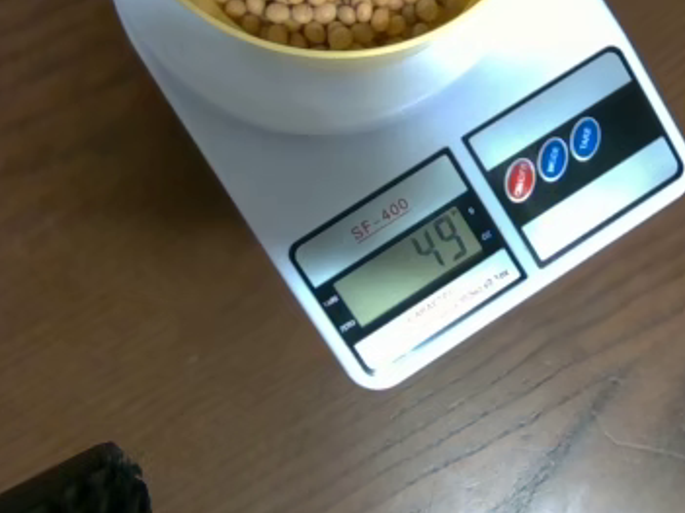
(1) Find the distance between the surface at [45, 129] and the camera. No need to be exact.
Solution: 26 centimeters from the camera.
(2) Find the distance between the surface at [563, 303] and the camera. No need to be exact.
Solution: 24 centimeters from the camera.
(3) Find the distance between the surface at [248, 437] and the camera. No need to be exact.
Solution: 24 centimeters from the camera.
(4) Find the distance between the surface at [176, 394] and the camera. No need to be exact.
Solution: 25 centimeters from the camera.
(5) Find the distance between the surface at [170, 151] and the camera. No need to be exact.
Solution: 25 centimeters from the camera.
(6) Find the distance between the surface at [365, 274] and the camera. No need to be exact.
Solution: 22 centimeters from the camera.
